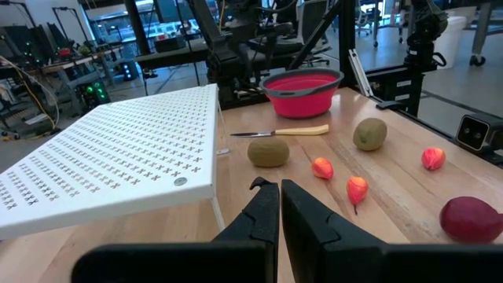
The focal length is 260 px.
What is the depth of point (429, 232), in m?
0.274
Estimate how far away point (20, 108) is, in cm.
380.5
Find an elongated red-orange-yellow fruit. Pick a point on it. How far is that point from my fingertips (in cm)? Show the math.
Where the fingertips would meet: at (277, 188), depth ≈ 11.0 cm
Elongated red-orange-yellow fruit: at (322, 168), depth ≈ 37.9 cm
Ahead = object depth - fingertip depth = 37.9 - 11.0 = 26.9 cm
Right of the fingertips ≈ 9.3 cm
Down from the fingertips ≈ 1.7 cm
Total distance = √(ahead² + right² + down²) = √(26.9² + 9.3² + 1.7²) = 28.5 cm
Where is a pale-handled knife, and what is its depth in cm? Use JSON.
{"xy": [313, 130], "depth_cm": 51.8}
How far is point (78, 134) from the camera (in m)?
0.324
